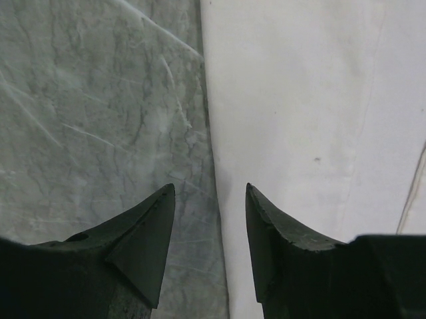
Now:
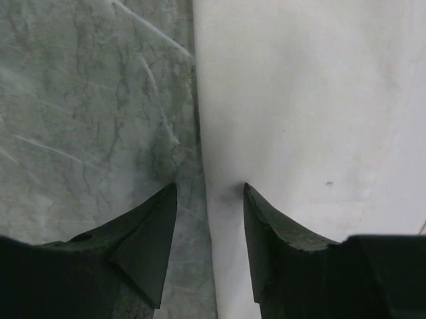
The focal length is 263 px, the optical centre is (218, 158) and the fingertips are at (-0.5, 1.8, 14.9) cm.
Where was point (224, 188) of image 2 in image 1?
[230, 168]
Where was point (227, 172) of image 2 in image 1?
[232, 153]
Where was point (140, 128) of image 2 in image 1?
[160, 115]
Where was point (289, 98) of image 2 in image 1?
[277, 86]
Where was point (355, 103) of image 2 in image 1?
[329, 88]
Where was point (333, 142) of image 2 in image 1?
[316, 122]
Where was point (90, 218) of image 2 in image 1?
[117, 198]
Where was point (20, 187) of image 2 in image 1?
[62, 169]
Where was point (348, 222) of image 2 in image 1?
[338, 197]
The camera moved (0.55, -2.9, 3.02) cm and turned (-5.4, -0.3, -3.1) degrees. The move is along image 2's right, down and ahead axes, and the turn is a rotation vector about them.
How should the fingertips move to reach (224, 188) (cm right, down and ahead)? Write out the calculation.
In image 1: (230, 168)
Lens distortion: small
Without the rotation = (230, 168) rotated by (5.4, 0.3, 3.1) degrees = (232, 144)
Parallax in y = 144 - 188 = -44 px
Pixels from centre = 144 - 158 = -14 px
Depth = (focal length × move down - pixels from centre × move ahead) / parallax = (263 × (-2.9) - (-14) × 3.02) / (-44) = (-762.7 - (-42.28)) / (-44) = -720.42 / (-44) = 16.4 cm
Right of the camera = (x - centre x) × depth / focal length = (224 - 218) × 16.4 / 263 = 0.4 cm
Down from the camera = (y - centre y) × depth / focal length = (188 - 158) × 16.4 / 263 = 1.9 cm
From the fingertips = (right, down, depth) - fingertips = (0.4, 1.9, 16.4) - (-0.5, 1.8, 14.9) = (0.9, 0.1, 1.5) cm
If I closed now, would that point be between the fingertips? maybe
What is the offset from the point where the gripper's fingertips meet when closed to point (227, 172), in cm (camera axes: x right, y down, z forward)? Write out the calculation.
In image 1: (232, 153)
Lens distortion: small
Without the rotation = (232, 153) rotated by (5.4, 0.3, 3.1) degrees = (234, 129)
Parallax in y = 129 - 172 = -43 px
Pixels from centre = 129 - 158 = -29 px
Depth = (focal length × move down - pixels from centre × move ahead) / parallax = (263 × (-2.9) - (-29) × 3.02) / (-43) = (-762.7 - (-87.58)) / (-43) = -675.12 / (-43) = 15.7 cm
Right of the camera = (x - centre x) × depth / focal length = (227 - 218) × 15.7 / 263 = 0.5 cm
Down from the camera = (y - centre y) × depth / focal length = (172 - 158) × 15.7 / 263 = 0.8 cm
From the fingertips = (right, down, depth) - fingertips = (0.5, 0.8, 15.7) - (-0.5, 1.8, 14.9) = (1.0, -1.0, 0.8) cm
If I closed now, would that point be between the fingertips? maybe
